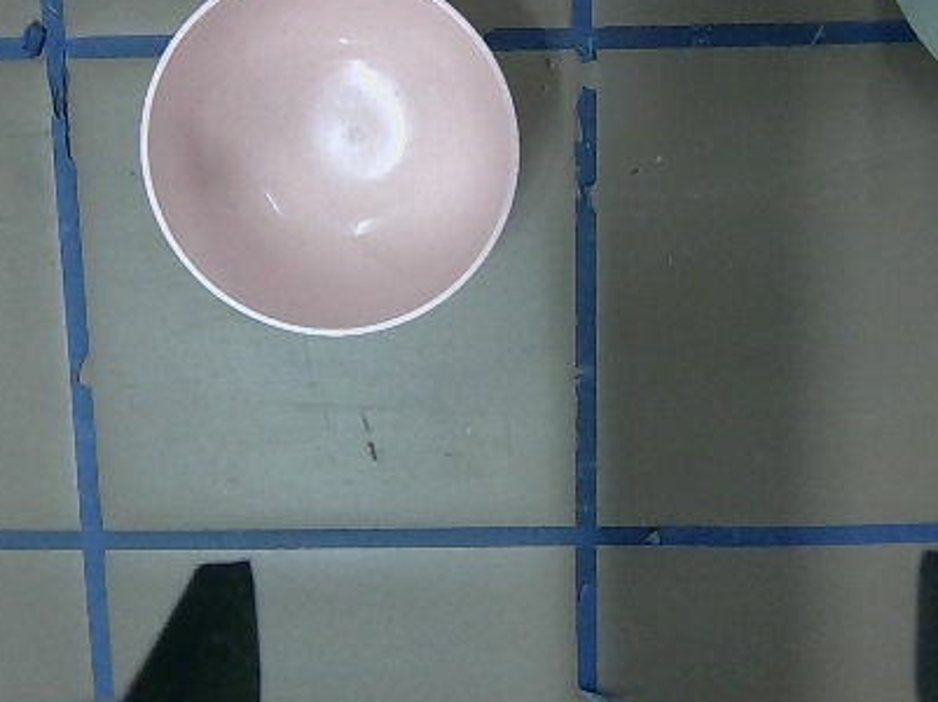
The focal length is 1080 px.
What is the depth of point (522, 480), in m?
0.520
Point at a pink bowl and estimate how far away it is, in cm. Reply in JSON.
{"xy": [330, 136], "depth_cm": 48.6}
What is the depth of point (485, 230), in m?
0.436
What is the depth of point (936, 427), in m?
0.512
